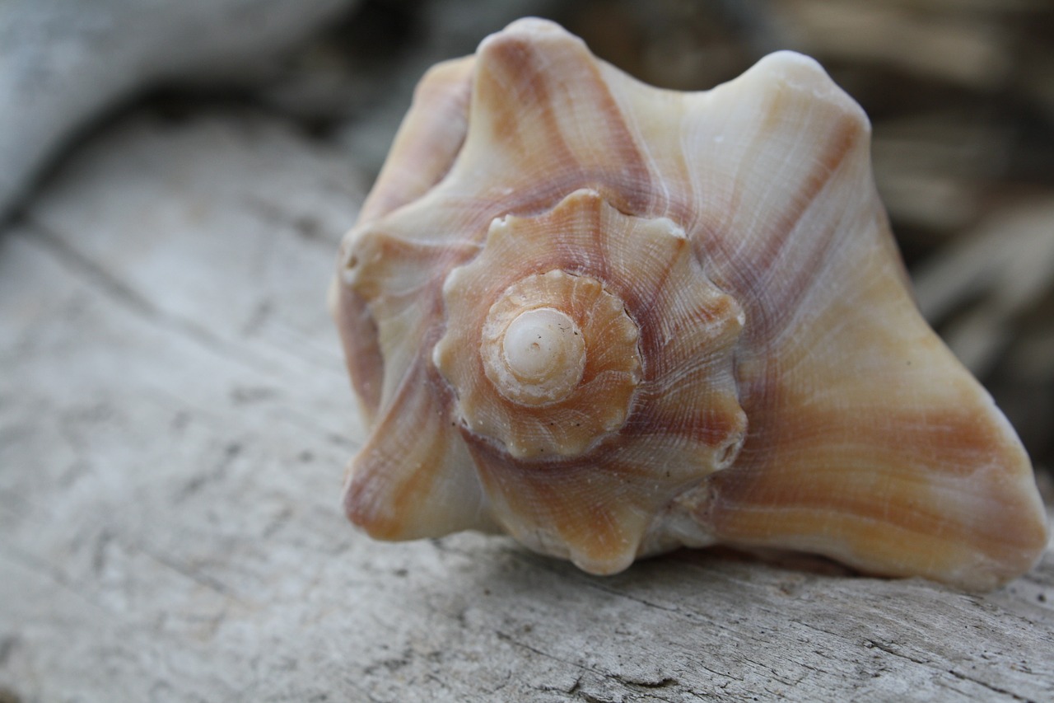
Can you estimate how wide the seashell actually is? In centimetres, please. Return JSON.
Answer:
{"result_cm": 9.0}
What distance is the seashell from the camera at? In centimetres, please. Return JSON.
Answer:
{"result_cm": 14.2}
